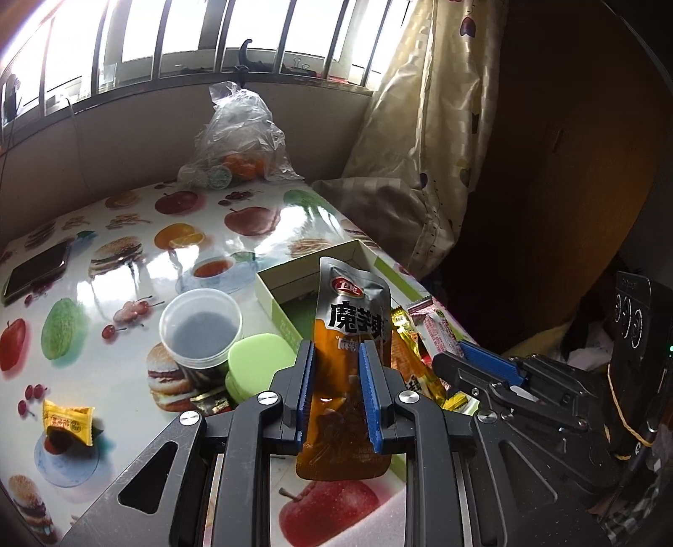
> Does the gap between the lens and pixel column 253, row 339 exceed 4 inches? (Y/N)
Y
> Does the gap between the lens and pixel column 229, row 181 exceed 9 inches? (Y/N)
Y
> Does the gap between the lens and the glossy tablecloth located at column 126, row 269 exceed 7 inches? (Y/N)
Y
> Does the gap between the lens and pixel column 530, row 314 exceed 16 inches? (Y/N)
Y
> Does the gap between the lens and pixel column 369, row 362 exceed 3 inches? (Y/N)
Y
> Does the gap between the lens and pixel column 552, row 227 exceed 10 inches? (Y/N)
Y
